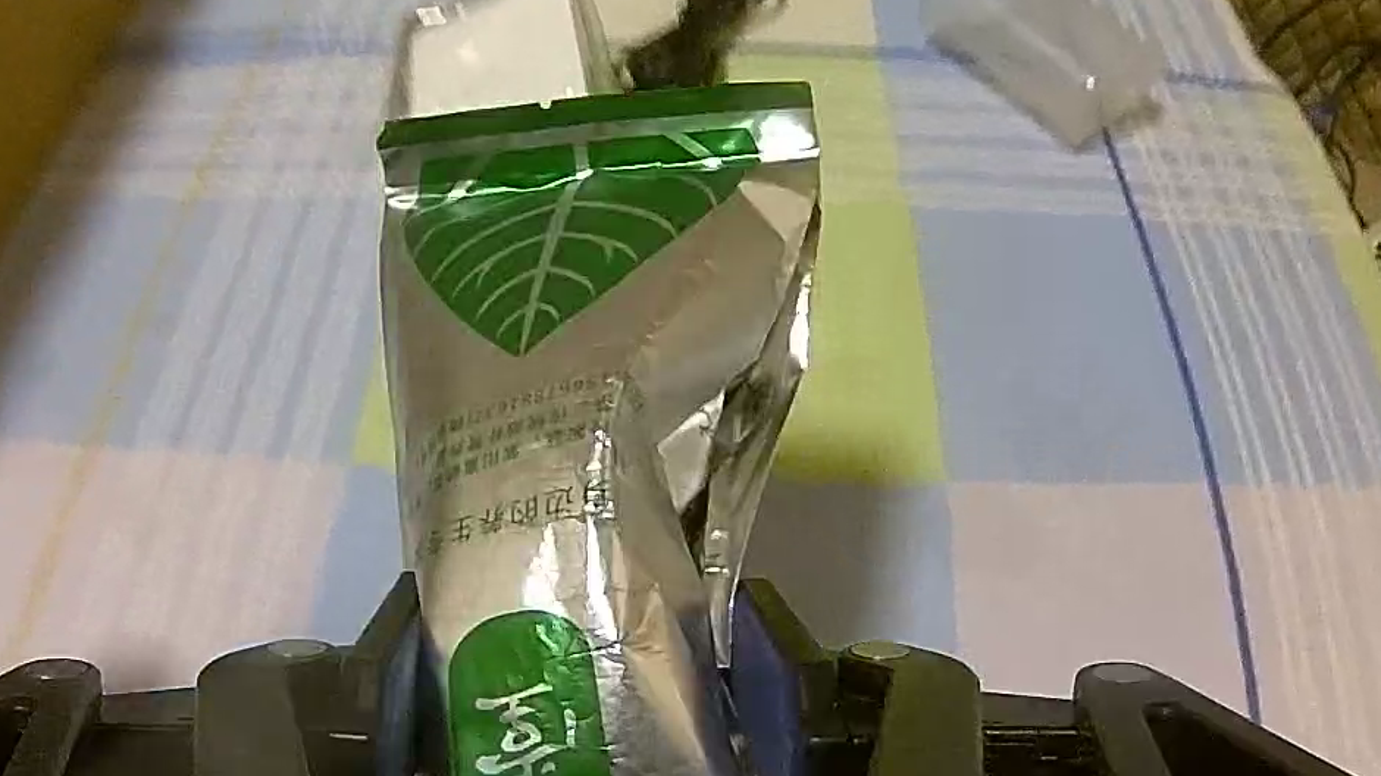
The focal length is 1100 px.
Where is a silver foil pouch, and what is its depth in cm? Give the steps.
Position in the image: (591, 268)
Opposite edges: (401, 501), (758, 494)
Size in the image = √((758 − 401)² + (501 − 494)²) = 357 px
True size ≈ 4.5 cm
Distance = focal length × true size ÷ size in the image = 1100 × 4.5 ÷ 357 = 13.9 cm
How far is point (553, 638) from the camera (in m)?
0.11
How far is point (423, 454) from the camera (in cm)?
13.3
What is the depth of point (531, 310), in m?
0.14
